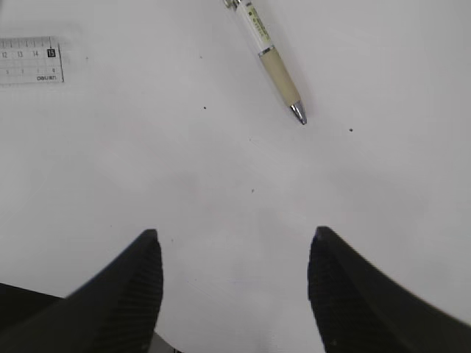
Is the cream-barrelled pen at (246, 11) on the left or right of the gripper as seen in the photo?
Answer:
Right.
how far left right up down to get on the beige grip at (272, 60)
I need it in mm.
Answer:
27 millimetres right and 38 millimetres up.
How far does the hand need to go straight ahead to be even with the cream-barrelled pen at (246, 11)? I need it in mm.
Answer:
141 millimetres.
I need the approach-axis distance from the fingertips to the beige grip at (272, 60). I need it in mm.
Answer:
134 millimetres.
